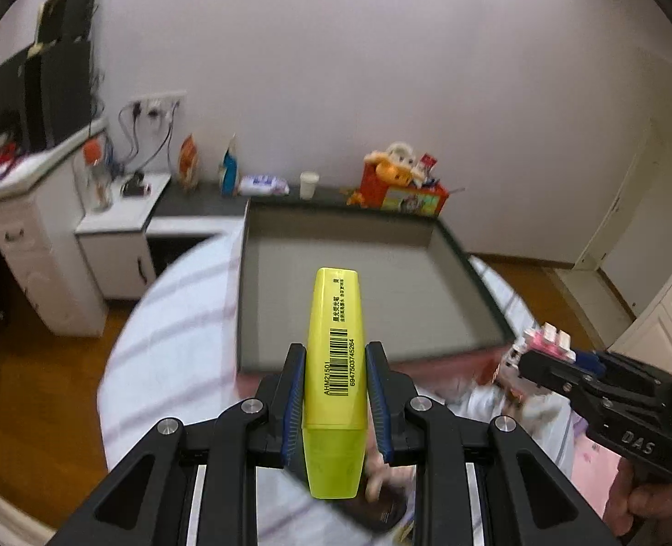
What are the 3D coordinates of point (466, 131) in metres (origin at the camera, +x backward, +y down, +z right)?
(-1.134, -0.684, 0.630)

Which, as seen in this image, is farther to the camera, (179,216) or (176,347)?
(179,216)

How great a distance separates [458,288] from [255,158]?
0.99 meters

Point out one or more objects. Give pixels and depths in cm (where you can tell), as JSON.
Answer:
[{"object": "yellow plastic highlighter marker", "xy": [336, 381], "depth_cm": 10.5}, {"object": "shallow grey cardboard box tray", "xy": [367, 308]}]

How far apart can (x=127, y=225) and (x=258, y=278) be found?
2.383 ft

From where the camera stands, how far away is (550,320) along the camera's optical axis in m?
1.57

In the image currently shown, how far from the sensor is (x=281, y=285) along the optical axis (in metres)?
0.31

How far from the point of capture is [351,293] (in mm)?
135

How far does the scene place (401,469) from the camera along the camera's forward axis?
0.16 metres

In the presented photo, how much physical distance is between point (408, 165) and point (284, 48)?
0.64 m

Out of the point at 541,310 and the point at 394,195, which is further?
the point at 541,310

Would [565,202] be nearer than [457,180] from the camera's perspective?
No

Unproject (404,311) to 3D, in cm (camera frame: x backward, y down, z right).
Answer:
(-32.6, 4.5, 8.2)

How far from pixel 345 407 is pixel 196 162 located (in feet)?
3.64

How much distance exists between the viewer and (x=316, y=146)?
1082 millimetres

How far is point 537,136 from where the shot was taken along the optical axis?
117.8 centimetres

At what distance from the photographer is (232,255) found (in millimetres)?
337

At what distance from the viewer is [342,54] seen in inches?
32.49
